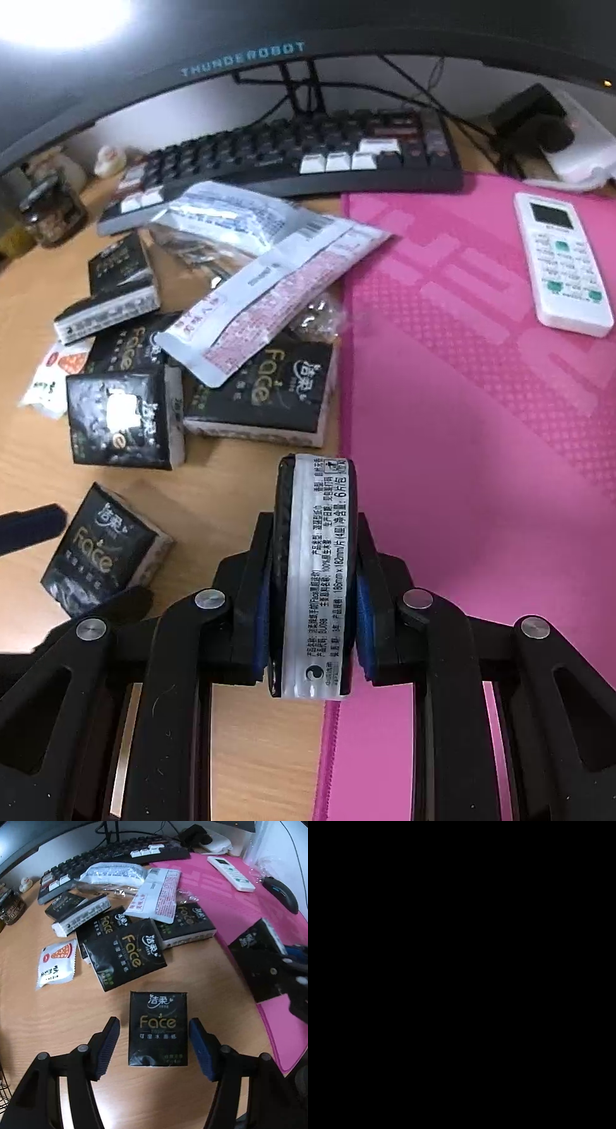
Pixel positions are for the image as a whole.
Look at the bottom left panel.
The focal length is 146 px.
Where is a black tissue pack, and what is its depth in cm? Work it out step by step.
Pixel: (158, 1029)
Opposite edges: (128, 1028), (188, 1030)
Size in pixels = √((188 - 128)² + (1030 - 1028)²) = 60 px
Physical size ≈ 4.7 cm
Depth = focal length × physical size / size in pixels = 146 × 4.7 / 60 = 11.4 cm
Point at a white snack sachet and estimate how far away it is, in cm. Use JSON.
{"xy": [56, 964], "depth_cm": 14.3}
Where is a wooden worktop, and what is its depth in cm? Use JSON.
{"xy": [60, 1010], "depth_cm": 13.5}
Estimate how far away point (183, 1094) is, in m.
0.11
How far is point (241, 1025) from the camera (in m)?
0.13
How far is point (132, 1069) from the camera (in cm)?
11.8
